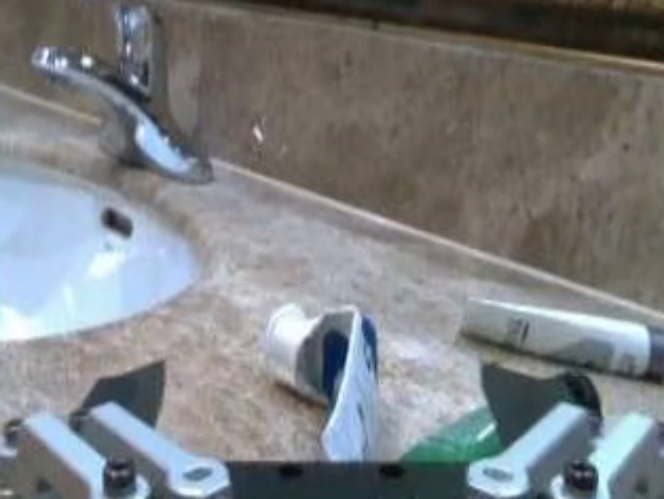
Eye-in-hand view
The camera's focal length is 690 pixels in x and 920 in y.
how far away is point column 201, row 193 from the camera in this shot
approximately 24.3 inches
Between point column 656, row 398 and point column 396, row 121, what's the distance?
approximately 10.9 inches
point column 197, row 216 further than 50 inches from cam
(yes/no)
no
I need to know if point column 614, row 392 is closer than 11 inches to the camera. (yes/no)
no
